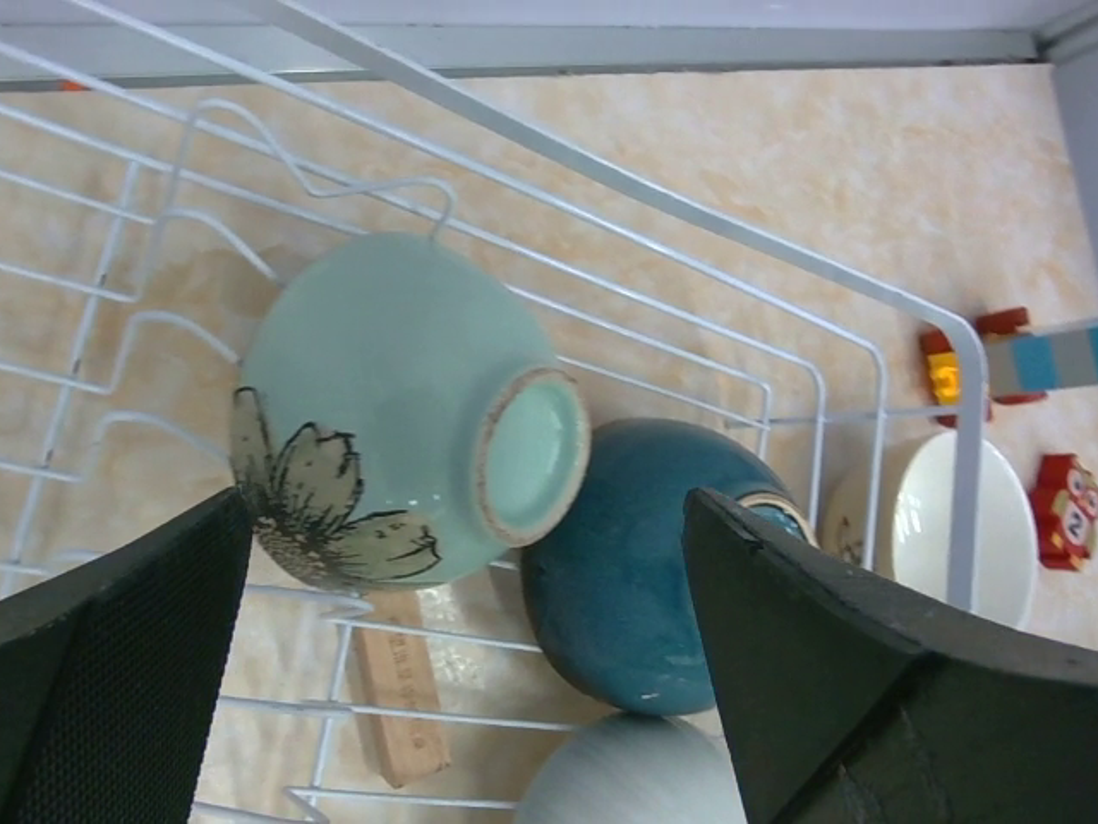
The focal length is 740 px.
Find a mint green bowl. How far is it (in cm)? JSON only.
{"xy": [410, 428], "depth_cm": 19.3}
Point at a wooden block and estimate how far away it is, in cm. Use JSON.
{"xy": [397, 670], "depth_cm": 28.6}
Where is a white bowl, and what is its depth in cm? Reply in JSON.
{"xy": [917, 476], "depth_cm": 36.0}
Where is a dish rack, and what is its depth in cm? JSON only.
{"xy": [143, 210], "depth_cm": 27.4}
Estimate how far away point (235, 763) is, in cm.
26.9
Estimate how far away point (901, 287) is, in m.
0.465
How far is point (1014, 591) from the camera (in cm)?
38.5
